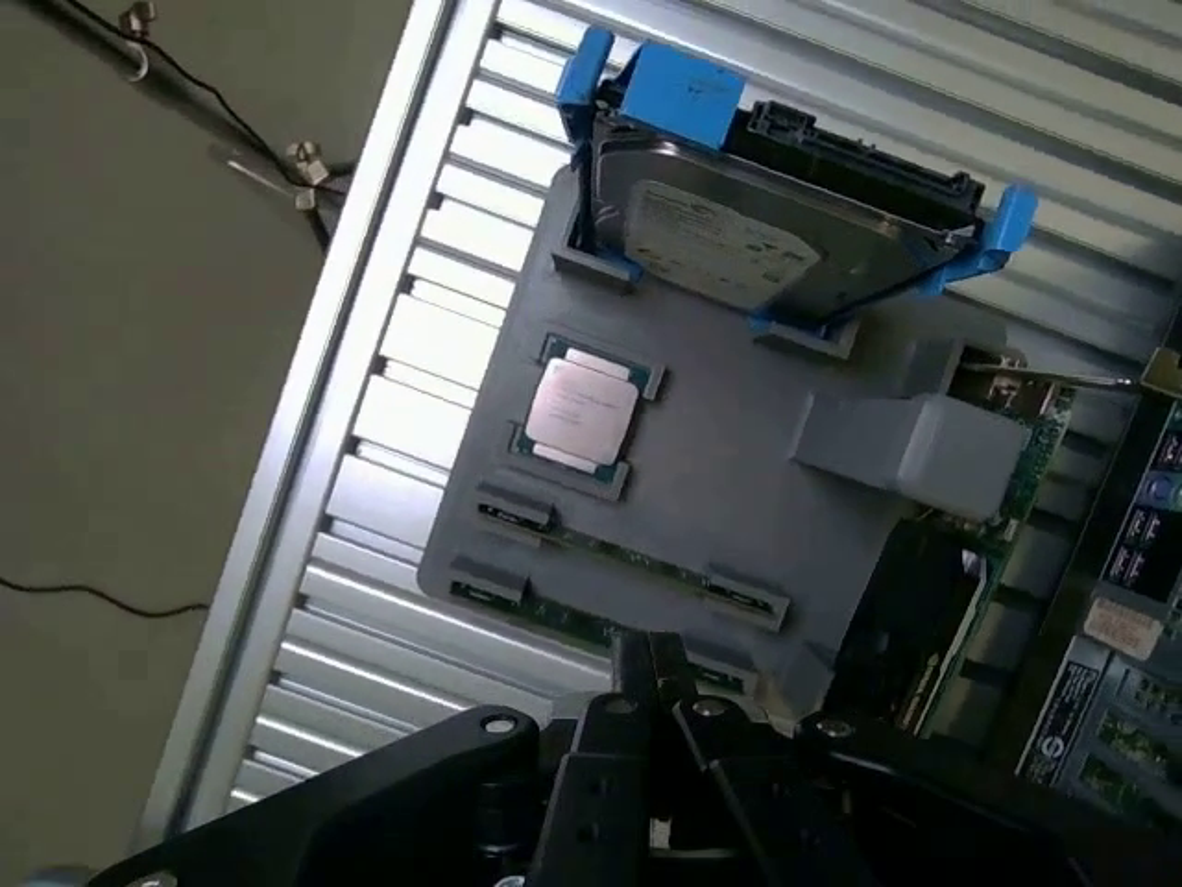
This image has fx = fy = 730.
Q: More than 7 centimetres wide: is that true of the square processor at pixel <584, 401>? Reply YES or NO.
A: NO
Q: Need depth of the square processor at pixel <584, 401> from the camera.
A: 31.6 centimetres
